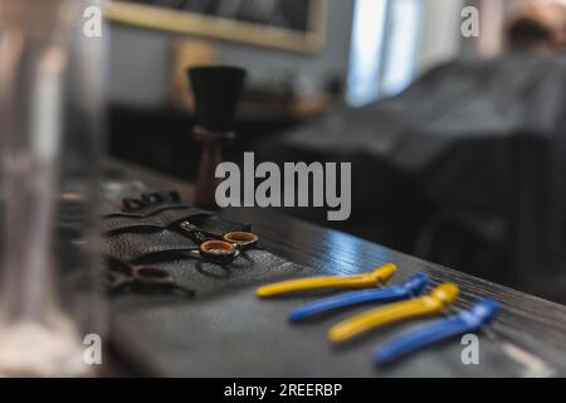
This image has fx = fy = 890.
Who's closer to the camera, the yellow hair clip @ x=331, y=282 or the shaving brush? The yellow hair clip
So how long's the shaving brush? 151 mm
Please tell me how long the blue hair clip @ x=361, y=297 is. 106 mm
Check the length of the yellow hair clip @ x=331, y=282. 108 mm
